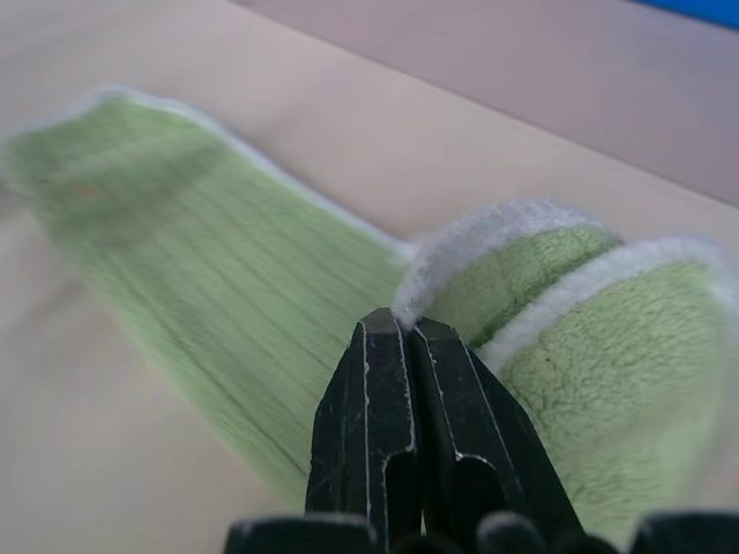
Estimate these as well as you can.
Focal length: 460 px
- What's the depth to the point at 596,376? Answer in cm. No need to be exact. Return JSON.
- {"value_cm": 10}
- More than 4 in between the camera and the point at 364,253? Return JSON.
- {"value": true}
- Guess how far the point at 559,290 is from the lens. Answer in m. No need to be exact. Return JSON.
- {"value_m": 0.10}
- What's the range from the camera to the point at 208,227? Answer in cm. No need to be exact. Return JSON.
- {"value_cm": 24}
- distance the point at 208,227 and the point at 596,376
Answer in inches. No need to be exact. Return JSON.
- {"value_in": 8}
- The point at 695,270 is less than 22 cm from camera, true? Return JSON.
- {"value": true}
